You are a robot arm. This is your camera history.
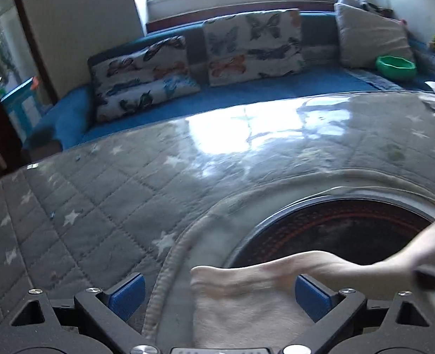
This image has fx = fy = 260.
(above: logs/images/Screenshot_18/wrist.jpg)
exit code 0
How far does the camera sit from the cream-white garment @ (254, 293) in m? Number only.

0.16

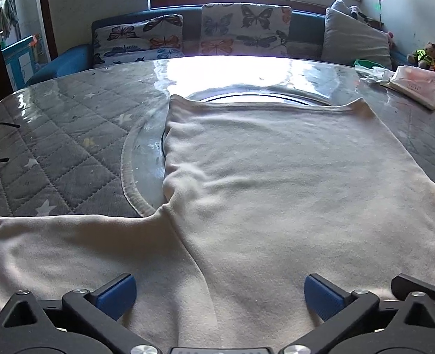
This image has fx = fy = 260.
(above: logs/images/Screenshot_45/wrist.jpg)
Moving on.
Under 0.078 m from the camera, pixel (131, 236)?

No

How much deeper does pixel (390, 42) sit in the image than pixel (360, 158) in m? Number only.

1.38

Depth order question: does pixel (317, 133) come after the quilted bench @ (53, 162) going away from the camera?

Yes

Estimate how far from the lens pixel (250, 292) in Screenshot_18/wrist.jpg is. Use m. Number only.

0.16

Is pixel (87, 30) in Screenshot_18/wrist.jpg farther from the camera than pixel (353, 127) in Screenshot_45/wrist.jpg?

Yes

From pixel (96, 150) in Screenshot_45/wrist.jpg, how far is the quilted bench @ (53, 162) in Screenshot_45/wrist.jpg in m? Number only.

0.05

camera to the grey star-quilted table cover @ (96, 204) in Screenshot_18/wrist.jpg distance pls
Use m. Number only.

0.27

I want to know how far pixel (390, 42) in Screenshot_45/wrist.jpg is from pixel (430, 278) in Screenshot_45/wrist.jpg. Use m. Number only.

2.33

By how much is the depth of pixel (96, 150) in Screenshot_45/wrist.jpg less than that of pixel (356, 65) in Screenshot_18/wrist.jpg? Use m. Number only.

1.15

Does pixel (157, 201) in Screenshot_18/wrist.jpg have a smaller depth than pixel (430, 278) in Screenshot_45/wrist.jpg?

No

